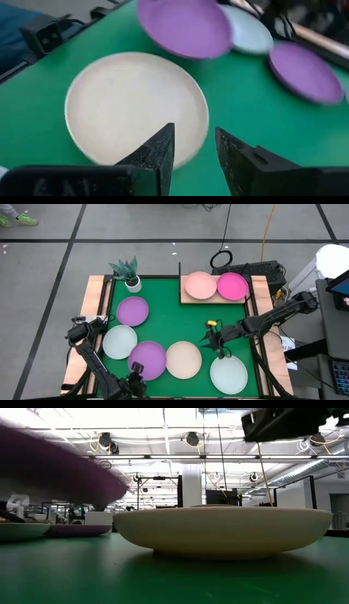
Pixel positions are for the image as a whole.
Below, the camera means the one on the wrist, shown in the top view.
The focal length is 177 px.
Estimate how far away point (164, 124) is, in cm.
26.7
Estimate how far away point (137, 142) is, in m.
0.238
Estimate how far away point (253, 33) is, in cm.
49.8
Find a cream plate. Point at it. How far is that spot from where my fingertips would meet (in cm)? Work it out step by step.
Where the fingertips would meet: at (192, 128), depth: about 10.9 cm
Cream plate: at (130, 103), depth: about 27.6 cm
Forward = object depth - fingertip depth = 27.6 - 10.9 = 16.7 cm
Right of the fingertips: about -7.9 cm
Down from the fingertips: about -1.0 cm
Total distance = sqrt(forward^2 + right^2 + down^2) = sqrt(16.7^2 + (-7.9)^2 + (-1.0)^2) = 18.5 cm
